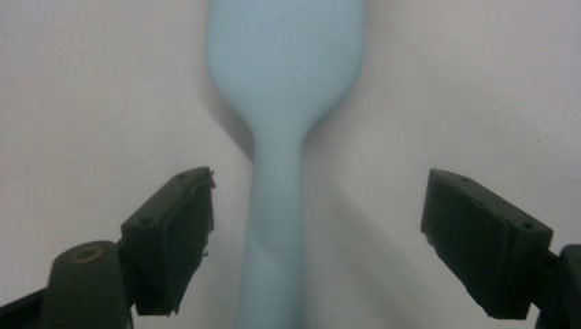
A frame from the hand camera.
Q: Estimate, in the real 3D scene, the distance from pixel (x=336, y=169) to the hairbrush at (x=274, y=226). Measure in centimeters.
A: Estimated: 5.1 cm.
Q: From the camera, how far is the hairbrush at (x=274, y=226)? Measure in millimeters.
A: The hairbrush at (x=274, y=226) sits about 125 mm away.
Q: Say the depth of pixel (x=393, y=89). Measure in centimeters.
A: Around 16.5 cm.
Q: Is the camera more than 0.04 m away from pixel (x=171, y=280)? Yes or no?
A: Yes
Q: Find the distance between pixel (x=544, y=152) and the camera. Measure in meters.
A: I'd estimate 0.156 m.
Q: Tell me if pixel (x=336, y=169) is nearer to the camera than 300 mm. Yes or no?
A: Yes
